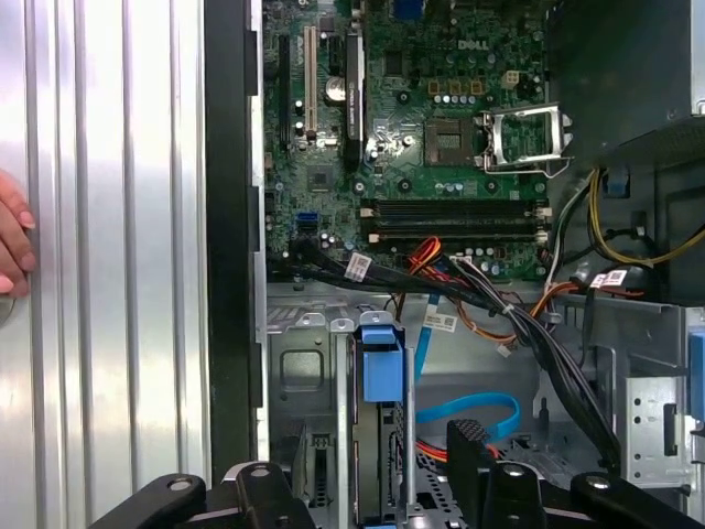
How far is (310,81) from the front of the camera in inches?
13.76

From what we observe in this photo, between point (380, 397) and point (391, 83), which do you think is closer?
point (380, 397)

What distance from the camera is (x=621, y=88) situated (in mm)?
291

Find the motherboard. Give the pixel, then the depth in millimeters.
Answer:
(442, 109), 370 millimeters

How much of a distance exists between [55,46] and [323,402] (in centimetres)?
38.0

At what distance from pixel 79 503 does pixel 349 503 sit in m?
0.28

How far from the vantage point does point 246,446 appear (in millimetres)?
207

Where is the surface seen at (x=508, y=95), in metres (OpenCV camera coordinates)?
(0.136, -0.149, 0.372)

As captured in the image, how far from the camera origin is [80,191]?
369 mm

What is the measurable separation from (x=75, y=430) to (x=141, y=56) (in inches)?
12.81

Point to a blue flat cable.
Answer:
(467,405)

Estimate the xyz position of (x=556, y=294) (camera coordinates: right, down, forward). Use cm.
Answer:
(16.7, 2.1, 35.2)

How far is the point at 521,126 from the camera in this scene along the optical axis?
0.37m

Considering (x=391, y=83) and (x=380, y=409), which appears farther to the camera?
(x=391, y=83)

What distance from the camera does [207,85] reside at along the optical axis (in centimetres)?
20.4

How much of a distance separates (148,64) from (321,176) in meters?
0.18

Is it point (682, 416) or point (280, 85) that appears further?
point (280, 85)

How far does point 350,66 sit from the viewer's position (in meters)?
0.30

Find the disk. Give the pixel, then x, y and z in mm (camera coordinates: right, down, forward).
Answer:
(380, 464), at (16, 104, 233)

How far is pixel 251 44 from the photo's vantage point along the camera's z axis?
210 mm
